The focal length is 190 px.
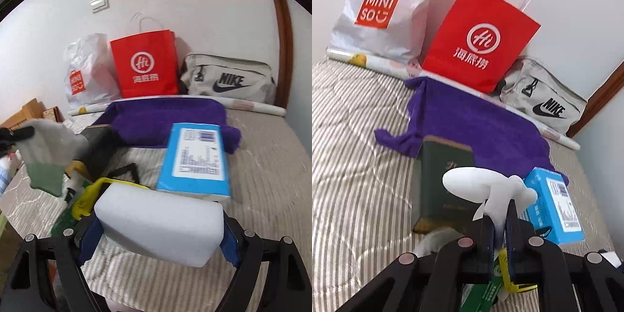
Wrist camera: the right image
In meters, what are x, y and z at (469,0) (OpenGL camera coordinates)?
(-0.016, 0.362, -0.331)

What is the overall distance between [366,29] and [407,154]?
0.30 m

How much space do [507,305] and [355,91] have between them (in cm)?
45.5

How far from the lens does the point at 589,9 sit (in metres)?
0.40

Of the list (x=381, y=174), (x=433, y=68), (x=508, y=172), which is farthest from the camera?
(x=433, y=68)

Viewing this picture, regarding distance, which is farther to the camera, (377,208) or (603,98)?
(603,98)

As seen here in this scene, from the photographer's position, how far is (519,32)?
402 mm

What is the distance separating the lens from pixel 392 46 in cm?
35.7

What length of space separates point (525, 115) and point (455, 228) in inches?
16.42

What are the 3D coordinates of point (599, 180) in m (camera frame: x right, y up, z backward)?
(0.559, -0.107, -0.662)

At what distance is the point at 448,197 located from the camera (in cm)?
21.0

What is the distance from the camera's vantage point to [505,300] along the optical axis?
20.8 centimetres

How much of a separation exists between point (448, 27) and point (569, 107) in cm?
46.9

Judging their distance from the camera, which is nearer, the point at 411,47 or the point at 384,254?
the point at 384,254

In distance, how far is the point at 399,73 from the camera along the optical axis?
1.269 feet

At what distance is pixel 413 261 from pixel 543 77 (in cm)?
58.9

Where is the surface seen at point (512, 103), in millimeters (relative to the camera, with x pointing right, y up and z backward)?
(134, 160, -551)

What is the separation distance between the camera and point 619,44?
492 mm

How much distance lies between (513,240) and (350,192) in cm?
22.3

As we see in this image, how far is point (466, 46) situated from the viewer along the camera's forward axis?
1.406ft

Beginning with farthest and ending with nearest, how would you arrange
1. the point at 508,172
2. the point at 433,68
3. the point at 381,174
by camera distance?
the point at 433,68, the point at 508,172, the point at 381,174

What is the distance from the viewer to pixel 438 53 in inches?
17.38

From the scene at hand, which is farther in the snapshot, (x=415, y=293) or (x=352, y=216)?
(x=352, y=216)
